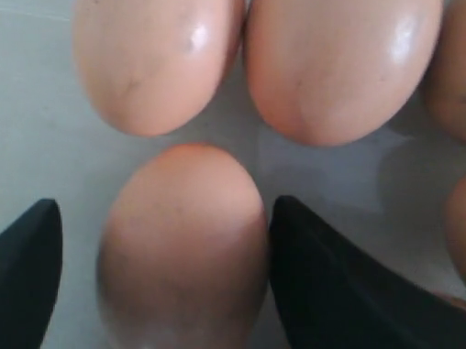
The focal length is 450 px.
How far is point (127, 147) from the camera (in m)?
0.147
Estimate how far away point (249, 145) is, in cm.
14.1
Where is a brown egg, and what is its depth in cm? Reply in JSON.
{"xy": [183, 257], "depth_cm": 9.5}
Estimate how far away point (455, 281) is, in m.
0.131
